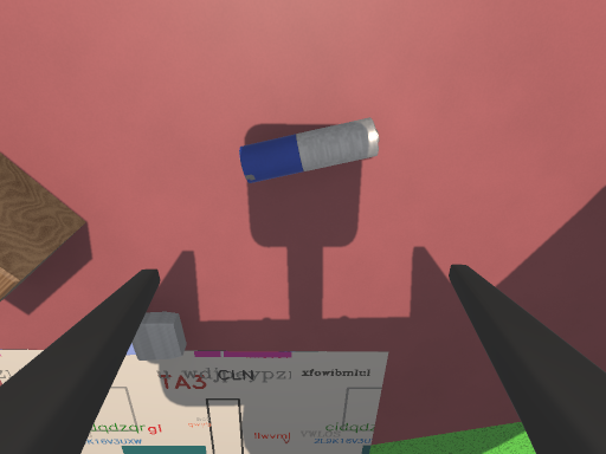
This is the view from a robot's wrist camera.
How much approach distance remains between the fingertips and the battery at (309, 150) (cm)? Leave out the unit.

3.0

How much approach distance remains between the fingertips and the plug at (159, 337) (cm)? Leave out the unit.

3.0

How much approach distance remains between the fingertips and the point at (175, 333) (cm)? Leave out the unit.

3.0

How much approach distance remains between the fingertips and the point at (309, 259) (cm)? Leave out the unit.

4.2

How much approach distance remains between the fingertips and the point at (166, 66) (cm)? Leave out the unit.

4.4

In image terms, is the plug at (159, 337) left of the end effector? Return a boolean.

True

